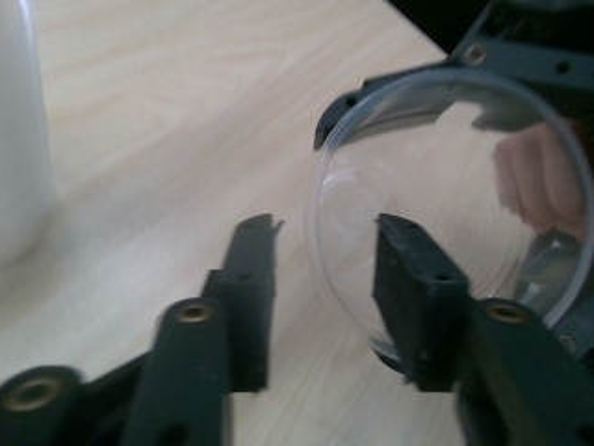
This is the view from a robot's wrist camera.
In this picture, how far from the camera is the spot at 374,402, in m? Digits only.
0.197
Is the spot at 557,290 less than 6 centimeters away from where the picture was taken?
No.
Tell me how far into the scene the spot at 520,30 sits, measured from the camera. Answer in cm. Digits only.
11.3
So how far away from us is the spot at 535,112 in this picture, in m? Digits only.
0.119
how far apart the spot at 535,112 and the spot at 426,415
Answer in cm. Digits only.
15.7
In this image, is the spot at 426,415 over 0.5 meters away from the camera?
No.
